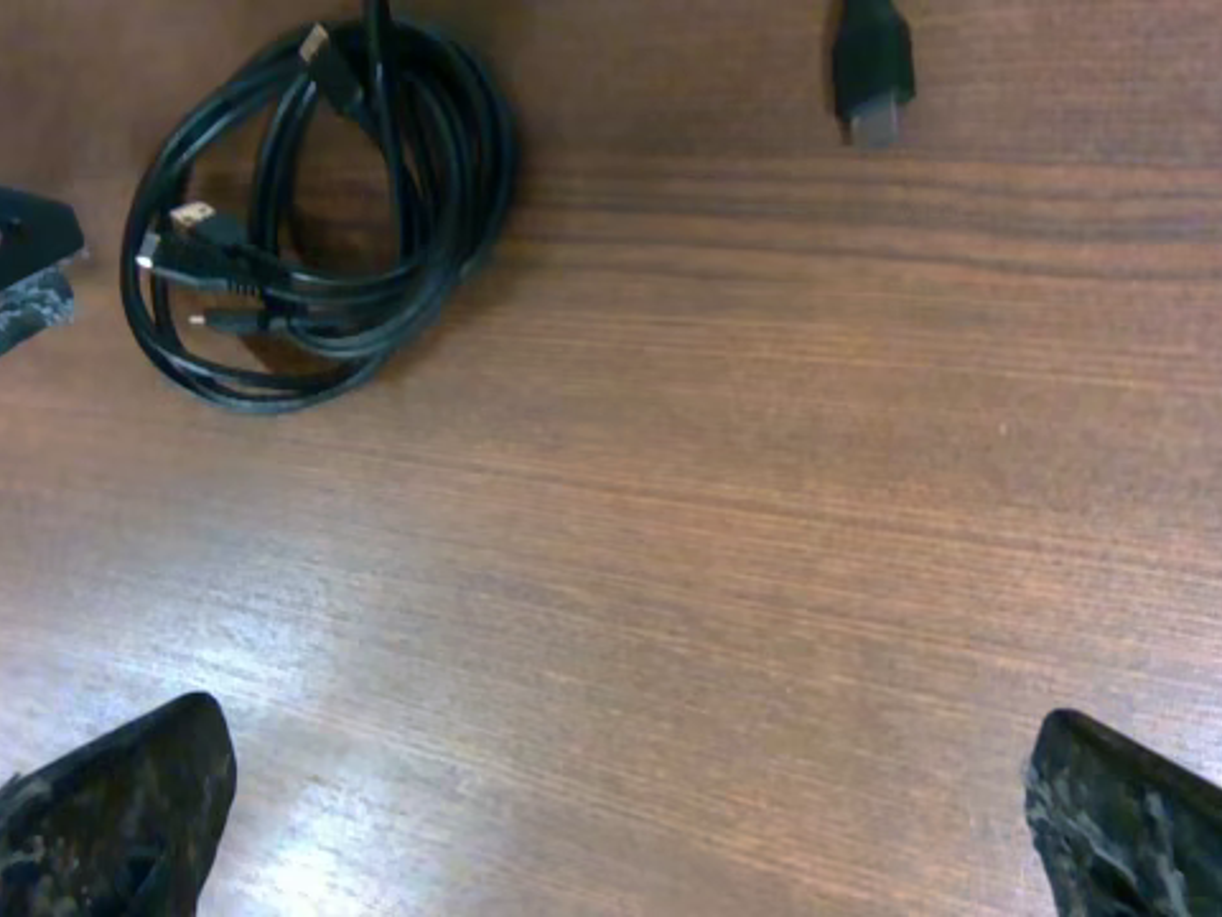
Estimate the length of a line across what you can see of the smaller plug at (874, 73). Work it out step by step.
Real size: about 2.1 cm
Edges: (833, 73), (912, 73)
Size in the image = 912 - 833 = 79 px
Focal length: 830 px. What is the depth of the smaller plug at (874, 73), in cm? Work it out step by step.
Distance from the camera = focal length * real size / size in the image = 830 * 2.1 / 79 = 22.1 cm
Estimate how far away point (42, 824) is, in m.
0.067
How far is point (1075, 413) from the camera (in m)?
0.215
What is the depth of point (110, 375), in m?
0.348
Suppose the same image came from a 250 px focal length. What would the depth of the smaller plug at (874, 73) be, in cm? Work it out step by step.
Distance from the camera = focal length * real size / size in the image = 250 * 2.1 / 79 = 6.6 cm
